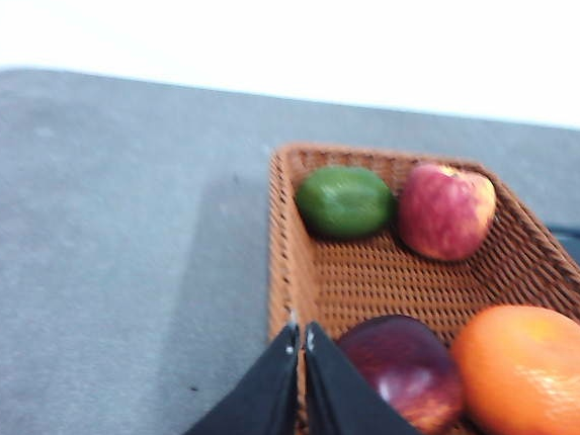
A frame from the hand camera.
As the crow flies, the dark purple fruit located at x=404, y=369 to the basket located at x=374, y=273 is 152 mm.
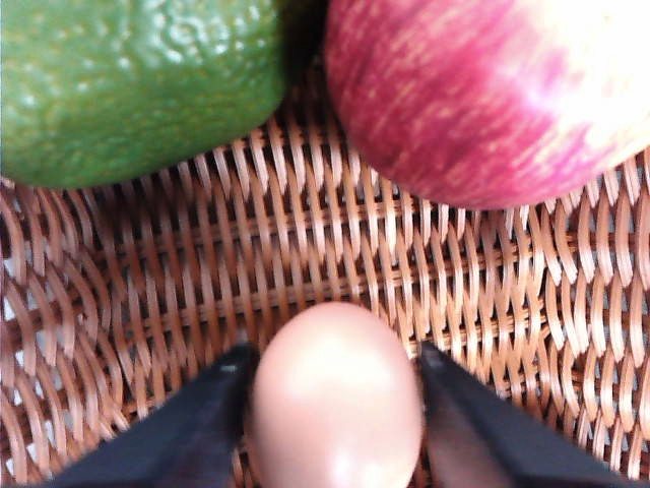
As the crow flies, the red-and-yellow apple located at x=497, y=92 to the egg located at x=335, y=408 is 71 mm.
